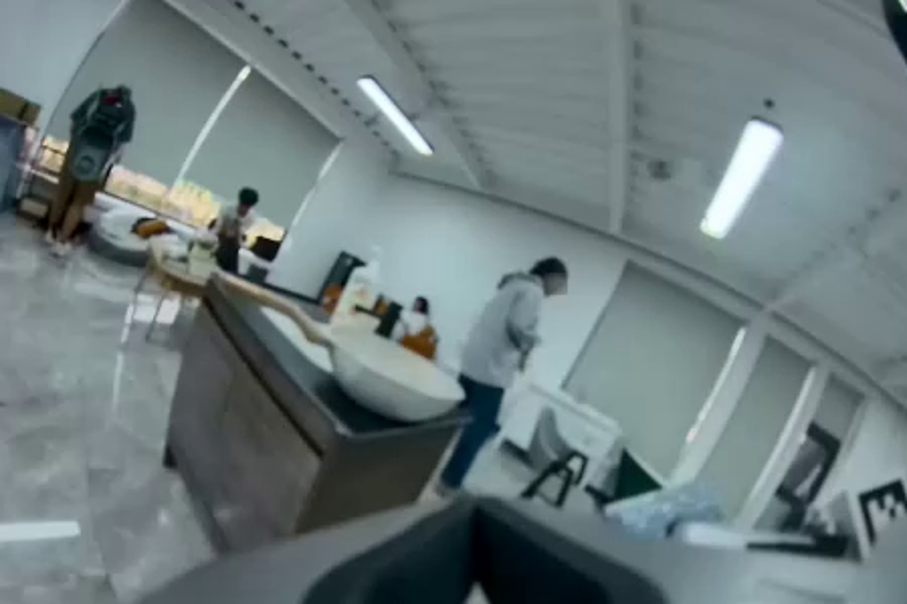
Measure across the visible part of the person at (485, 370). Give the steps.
True size ≈ 31.6 cm
Endpoints: (462, 359), (511, 383)
Size in the image = √((511 - 462)² + (383 - 359)²) = 55 px
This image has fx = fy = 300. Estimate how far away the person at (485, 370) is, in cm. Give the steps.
Distance from the camera = focal length × true size / size in the image = 300 × 31.6 / 55 = 172.4 cm
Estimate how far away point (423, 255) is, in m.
4.056
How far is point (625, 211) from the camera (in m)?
2.926
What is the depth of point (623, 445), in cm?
264.9
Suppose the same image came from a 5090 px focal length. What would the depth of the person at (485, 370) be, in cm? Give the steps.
Distance from the camera = focal length × true size / size in the image = 5090 × 31.6 / 55 = 2924.4 cm
